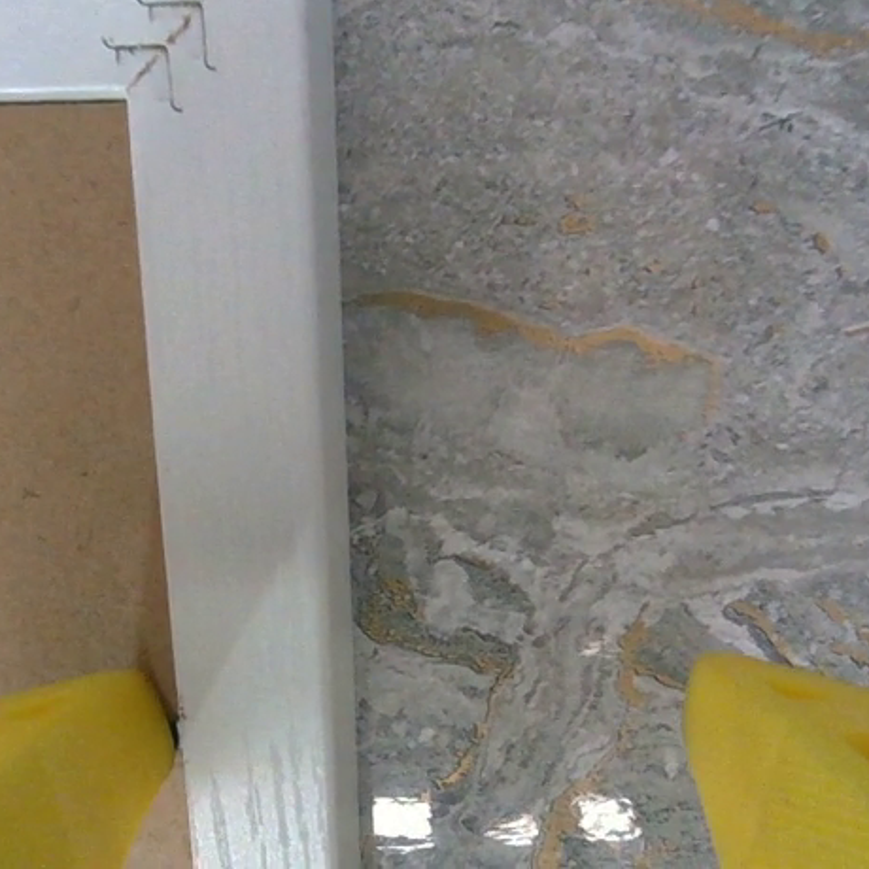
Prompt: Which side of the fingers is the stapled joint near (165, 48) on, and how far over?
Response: left by 2.8 cm

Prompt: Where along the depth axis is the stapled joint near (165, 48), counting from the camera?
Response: about 8.3 cm

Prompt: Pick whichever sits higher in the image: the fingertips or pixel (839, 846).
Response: the fingertips

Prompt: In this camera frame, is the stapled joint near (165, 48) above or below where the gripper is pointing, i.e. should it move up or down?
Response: up

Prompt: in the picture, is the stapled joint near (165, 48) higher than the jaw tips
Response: yes

